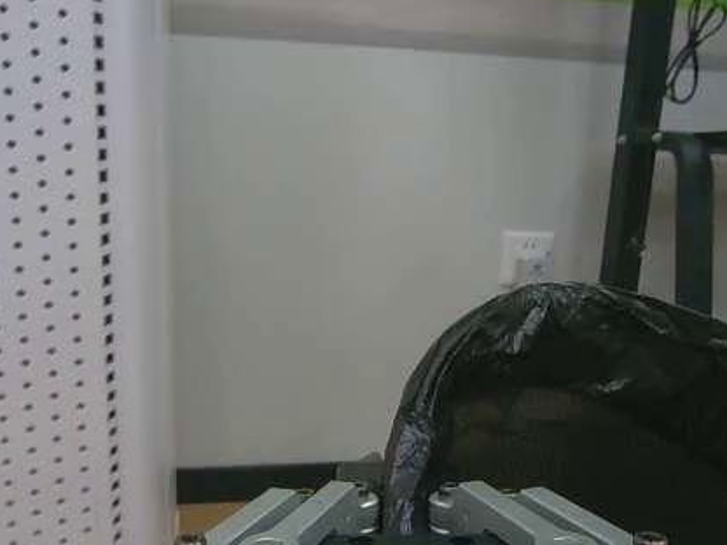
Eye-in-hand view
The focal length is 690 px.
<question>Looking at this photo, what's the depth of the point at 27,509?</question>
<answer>47.6cm.</answer>
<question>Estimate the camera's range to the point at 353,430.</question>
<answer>107.9cm.</answer>
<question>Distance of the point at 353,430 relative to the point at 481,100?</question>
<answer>54.0cm.</answer>
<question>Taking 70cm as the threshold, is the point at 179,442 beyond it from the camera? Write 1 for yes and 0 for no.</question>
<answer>1</answer>
